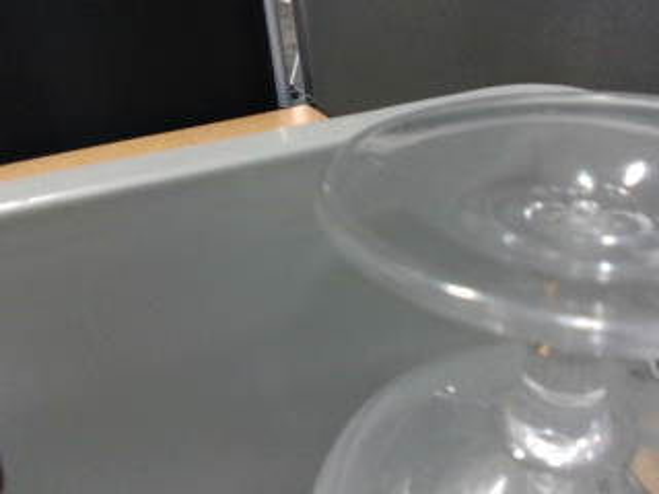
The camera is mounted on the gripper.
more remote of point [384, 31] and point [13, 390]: Point [384, 31].
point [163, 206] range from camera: 14.1 cm.
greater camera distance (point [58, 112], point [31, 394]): Point [58, 112].
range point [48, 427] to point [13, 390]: 1.3 cm.
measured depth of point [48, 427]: 15.1 cm.
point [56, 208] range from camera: 13.3 cm.
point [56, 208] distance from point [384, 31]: 46.0 cm.
